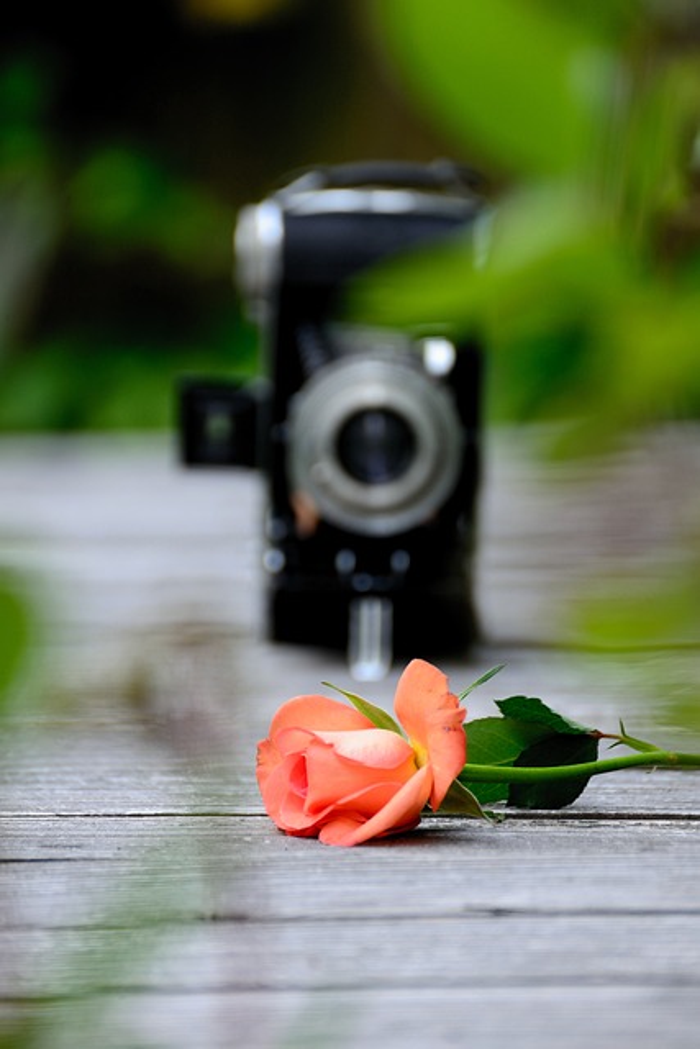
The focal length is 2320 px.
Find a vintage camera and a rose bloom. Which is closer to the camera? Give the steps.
Vintage camera: pixel (353, 417), depth: about 80.6 cm
Rose bloom: pixel (361, 761), depth: about 51.7 cm
Depths: 51.7 < 80.6
Closer to the camera: rose bloom
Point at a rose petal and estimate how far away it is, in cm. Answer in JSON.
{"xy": [433, 723], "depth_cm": 51.3}
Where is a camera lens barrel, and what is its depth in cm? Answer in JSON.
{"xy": [374, 445], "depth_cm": 80.3}
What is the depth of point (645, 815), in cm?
60.3
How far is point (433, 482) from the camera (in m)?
0.81
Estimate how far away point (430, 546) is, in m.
0.82
